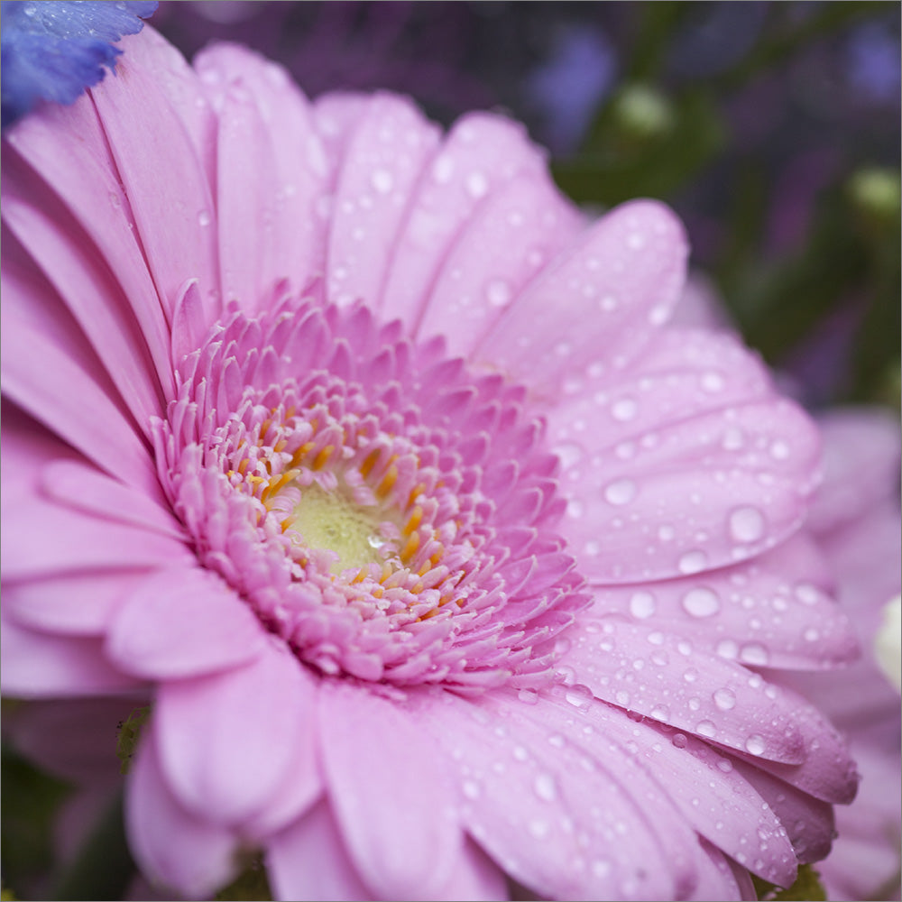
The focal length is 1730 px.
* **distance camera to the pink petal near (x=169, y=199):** 134 millimetres
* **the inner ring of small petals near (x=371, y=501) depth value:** 161 millimetres
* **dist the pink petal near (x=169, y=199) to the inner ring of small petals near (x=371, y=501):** 39 millimetres
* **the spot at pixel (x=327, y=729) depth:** 118 millimetres
